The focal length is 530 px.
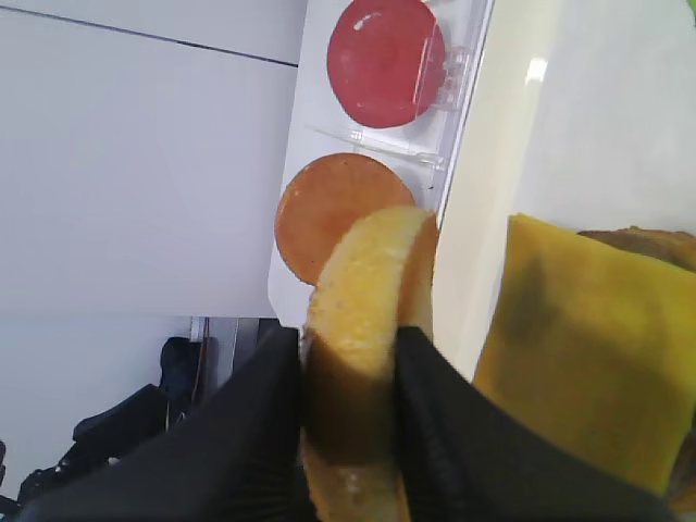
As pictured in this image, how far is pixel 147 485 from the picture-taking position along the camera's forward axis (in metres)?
0.06

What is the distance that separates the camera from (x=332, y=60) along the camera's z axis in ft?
1.07

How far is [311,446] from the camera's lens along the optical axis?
0.378 ft

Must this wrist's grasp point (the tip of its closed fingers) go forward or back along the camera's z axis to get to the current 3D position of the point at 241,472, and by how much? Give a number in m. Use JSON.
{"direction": "back", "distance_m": 0.060}

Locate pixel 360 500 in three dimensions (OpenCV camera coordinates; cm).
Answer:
(0.2, 5.3, 11.0)

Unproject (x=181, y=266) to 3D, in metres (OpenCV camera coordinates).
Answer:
(-0.251, 0.033, 0.785)

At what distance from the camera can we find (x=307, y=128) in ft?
2.19

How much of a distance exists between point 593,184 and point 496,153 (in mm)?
64

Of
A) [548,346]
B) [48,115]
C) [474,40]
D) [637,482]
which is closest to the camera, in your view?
[637,482]

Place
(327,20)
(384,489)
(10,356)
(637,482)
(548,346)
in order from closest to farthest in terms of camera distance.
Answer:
(384,489) → (637,482) → (548,346) → (327,20) → (10,356)

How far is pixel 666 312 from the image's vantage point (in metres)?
0.14

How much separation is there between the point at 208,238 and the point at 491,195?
583 millimetres

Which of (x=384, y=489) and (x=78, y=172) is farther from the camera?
(x=78, y=172)

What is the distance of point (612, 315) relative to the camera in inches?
6.39

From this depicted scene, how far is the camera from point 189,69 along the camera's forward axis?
0.74 m

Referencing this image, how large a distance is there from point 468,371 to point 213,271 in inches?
22.52

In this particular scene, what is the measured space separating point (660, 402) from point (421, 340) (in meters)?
0.08

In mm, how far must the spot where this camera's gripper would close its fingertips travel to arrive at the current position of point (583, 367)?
91

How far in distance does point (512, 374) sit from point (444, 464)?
0.15 m

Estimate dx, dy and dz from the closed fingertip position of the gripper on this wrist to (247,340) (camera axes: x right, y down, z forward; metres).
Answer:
(-0.181, 0.144, 0.809)

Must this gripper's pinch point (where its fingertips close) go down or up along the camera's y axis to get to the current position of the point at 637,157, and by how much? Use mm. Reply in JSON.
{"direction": "up", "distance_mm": 59}

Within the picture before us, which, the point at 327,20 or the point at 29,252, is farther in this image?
the point at 29,252

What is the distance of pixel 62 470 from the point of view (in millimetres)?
418

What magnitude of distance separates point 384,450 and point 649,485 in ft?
0.28

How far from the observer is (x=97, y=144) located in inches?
28.26

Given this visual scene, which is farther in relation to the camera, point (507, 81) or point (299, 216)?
point (299, 216)

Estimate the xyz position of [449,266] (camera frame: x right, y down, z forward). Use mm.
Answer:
(55, 12, 297)
